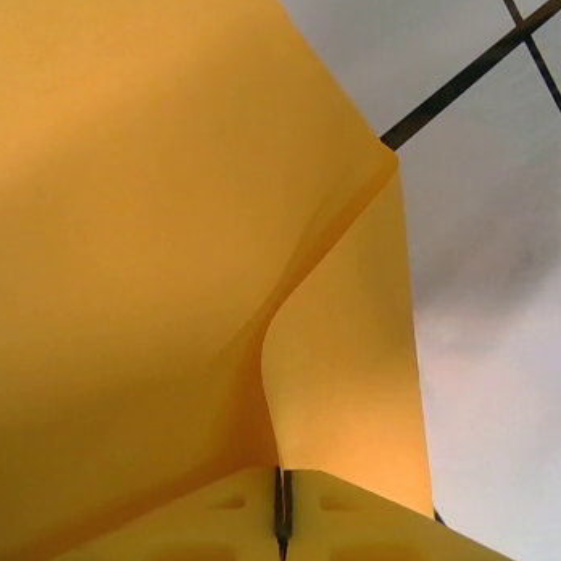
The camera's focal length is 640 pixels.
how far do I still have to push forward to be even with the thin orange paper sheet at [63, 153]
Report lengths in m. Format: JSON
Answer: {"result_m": 0.017}
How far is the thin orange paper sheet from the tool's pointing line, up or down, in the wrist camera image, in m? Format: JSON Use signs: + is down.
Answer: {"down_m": -0.048}
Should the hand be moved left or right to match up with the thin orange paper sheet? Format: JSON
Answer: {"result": "left"}
